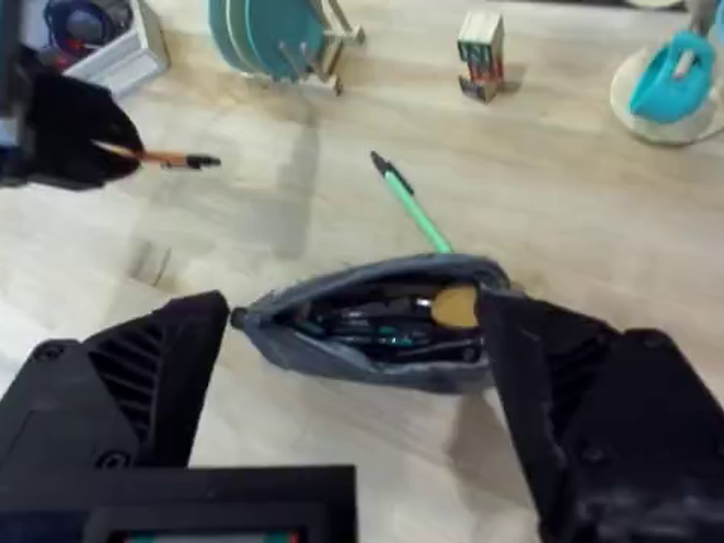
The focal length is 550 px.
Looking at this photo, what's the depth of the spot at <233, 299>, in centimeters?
56.2 centimeters
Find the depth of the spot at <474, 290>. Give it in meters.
0.449 meters
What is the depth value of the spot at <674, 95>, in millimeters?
399 millimeters
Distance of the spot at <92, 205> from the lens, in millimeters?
669 millimeters
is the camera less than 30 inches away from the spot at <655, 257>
yep
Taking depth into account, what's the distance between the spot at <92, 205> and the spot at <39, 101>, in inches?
11.1 inches
